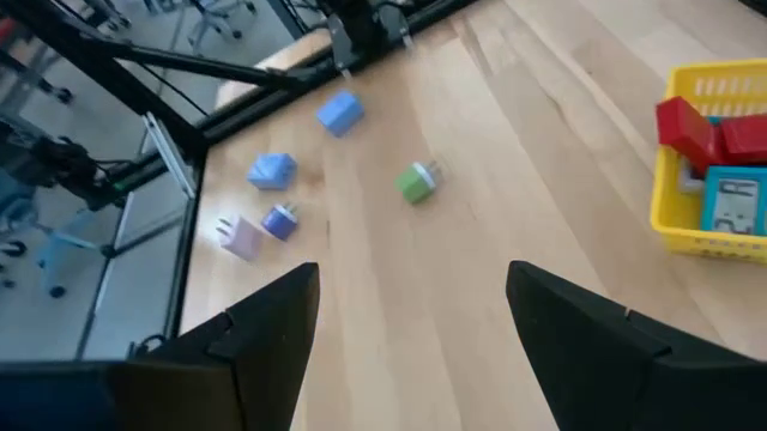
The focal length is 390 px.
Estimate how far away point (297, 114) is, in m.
0.63
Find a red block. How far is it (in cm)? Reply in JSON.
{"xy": [688, 133], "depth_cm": 26.5}
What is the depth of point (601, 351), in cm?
6.8
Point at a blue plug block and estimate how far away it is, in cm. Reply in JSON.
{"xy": [339, 114], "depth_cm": 53.3}
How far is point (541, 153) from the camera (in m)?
0.39
